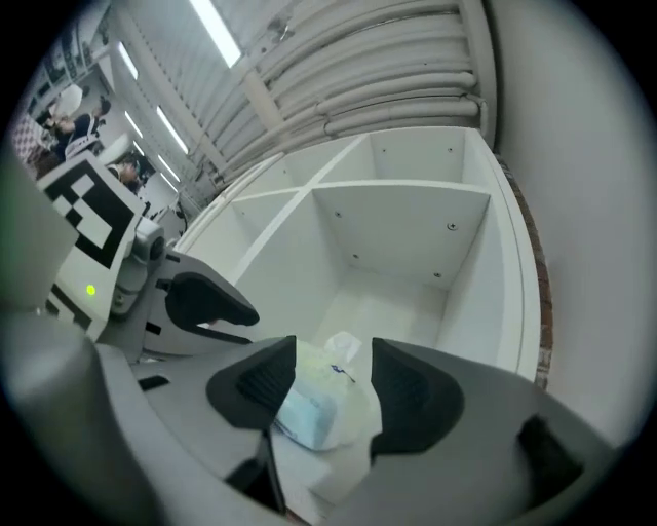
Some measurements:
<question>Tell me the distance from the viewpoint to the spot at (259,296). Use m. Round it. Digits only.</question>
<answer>0.22</answer>
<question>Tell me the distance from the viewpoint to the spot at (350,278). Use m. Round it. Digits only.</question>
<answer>0.41</answer>
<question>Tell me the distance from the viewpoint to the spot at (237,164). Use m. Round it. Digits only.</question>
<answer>1.95</answer>
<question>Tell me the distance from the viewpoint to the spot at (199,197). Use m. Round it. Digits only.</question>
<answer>3.56</answer>
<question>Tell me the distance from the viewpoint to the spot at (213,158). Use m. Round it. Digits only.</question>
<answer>2.39</answer>
